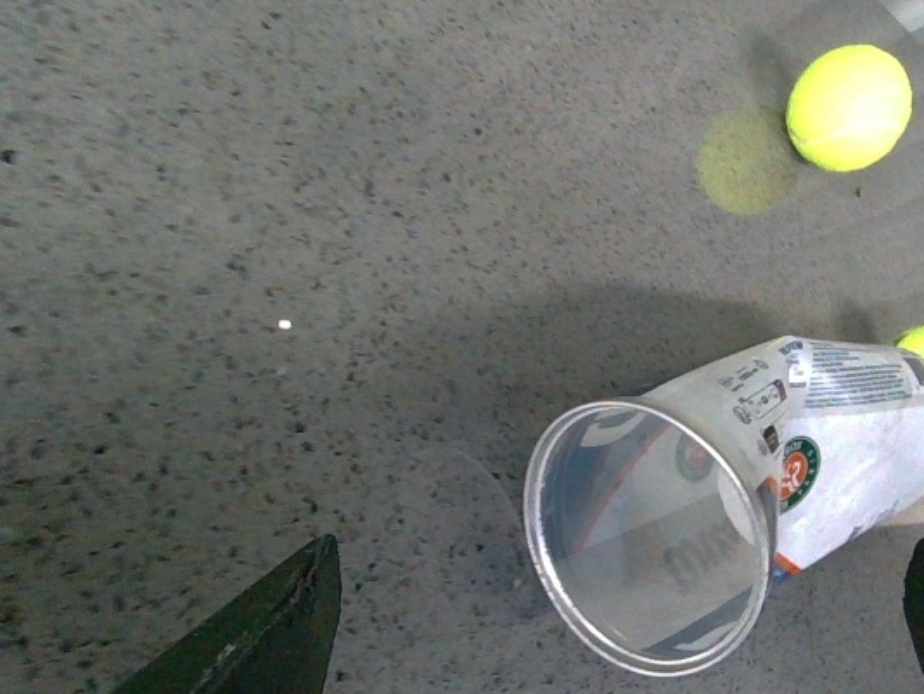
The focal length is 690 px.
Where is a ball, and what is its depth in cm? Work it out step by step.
Position in the image: (848, 116)
Endpoints: (801, 75), (898, 139)
Apparent size = √((898 − 801)² + (139 − 75)²) = 116 px
Real size ≈ 6.6 cm
Distance = focal length × real size ÷ apparent size = 690 × 6.6 ÷ 116 = 39.3 cm
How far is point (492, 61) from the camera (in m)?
0.247
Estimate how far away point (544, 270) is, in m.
0.242
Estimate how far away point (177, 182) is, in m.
0.158
